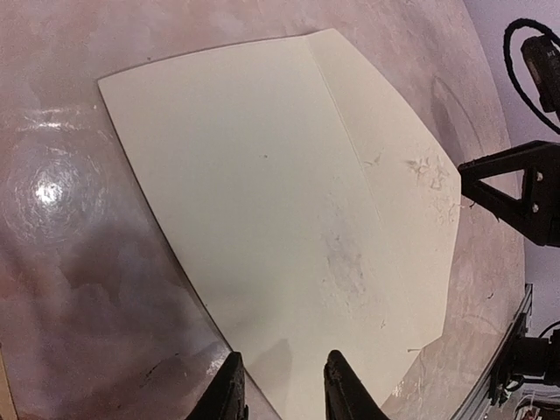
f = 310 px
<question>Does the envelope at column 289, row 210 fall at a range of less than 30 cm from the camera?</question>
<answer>Yep.</answer>
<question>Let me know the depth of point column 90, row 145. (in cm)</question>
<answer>9 cm.</answer>
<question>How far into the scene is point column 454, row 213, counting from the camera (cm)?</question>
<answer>17 cm.</answer>
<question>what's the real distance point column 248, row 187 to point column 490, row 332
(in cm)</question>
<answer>36 cm.</answer>
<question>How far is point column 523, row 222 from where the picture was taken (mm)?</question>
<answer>156 mm.</answer>
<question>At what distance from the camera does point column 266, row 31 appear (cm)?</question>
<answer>14 cm.</answer>
